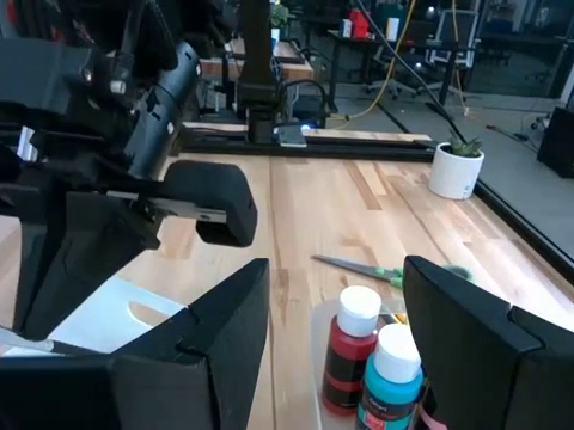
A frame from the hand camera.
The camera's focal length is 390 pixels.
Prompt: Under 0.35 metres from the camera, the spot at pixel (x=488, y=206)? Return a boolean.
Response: false

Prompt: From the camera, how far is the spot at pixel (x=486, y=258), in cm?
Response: 47.9 centimetres

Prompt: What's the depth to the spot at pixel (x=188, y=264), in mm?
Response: 440 millimetres

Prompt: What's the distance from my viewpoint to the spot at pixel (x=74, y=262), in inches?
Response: 7.9 inches

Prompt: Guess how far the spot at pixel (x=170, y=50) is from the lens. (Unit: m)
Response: 0.242 metres

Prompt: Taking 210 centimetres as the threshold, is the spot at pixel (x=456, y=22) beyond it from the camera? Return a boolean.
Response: true

